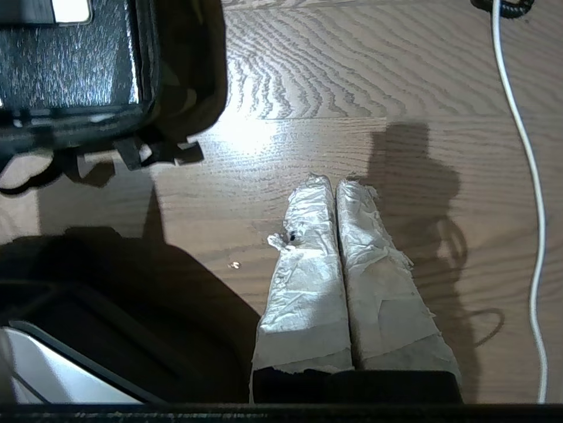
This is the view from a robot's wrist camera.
camera range to the bag at <182, 71>:
40 centimetres
camera range to the spot at <275, 184>:
51 centimetres
camera range to the spot at <47, 211>:
55 centimetres
camera range to the spot at <246, 363>:
59 centimetres
